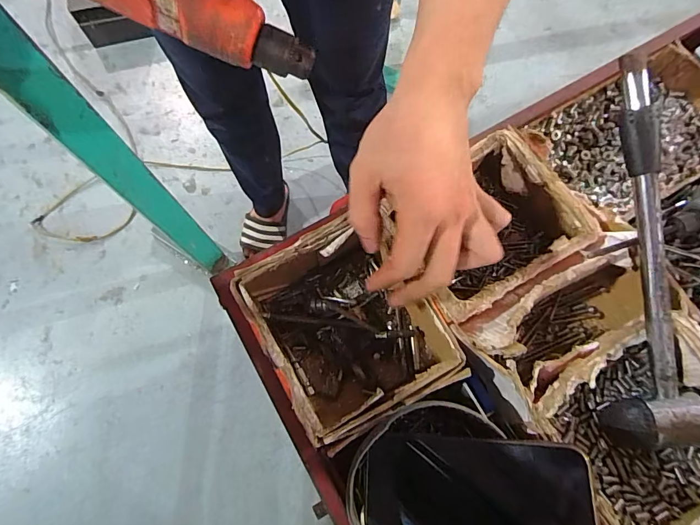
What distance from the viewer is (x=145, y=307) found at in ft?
3.451

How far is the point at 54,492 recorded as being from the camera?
0.928 metres

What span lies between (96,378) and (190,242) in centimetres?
46.4

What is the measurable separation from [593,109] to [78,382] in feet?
3.872

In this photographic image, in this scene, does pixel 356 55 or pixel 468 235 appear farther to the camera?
pixel 356 55

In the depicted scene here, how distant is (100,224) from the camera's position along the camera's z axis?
1133 millimetres

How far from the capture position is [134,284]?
1067mm

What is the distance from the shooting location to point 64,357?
102.7 cm

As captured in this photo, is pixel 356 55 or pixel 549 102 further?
pixel 356 55

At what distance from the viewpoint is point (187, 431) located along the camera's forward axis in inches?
37.86

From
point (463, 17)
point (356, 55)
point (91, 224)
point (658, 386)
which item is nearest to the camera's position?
point (463, 17)

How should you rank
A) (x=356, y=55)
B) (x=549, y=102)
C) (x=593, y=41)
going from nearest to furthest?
1. (x=549, y=102)
2. (x=356, y=55)
3. (x=593, y=41)

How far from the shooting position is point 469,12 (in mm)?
265

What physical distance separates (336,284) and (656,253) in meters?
0.254

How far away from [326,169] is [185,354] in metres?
0.616

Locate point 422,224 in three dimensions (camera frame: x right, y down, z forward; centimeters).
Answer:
(4.7, -2.5, 26.5)

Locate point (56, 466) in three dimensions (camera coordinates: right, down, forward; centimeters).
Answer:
(-68.4, 47.6, 95.3)

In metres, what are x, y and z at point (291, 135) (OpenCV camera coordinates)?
(-0.166, -0.364, 1.176)

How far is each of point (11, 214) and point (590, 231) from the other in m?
1.410

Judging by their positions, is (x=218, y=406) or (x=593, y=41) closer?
(x=218, y=406)

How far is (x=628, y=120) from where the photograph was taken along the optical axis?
0.305m

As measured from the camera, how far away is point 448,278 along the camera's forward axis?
29.1 centimetres

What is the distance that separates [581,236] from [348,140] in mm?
537
